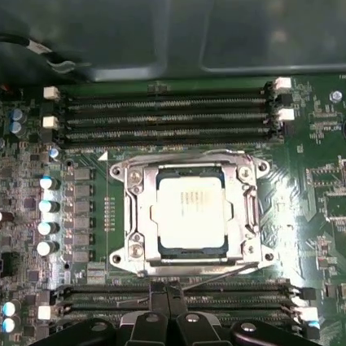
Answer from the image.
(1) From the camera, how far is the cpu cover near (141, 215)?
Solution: 20 centimeters
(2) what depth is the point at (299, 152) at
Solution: 21 centimeters
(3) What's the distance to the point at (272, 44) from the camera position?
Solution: 19 centimeters
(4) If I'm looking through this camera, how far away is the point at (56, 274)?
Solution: 20 centimeters
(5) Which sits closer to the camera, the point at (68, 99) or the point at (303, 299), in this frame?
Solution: the point at (303, 299)
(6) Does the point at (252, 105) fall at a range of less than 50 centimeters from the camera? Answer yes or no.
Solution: yes
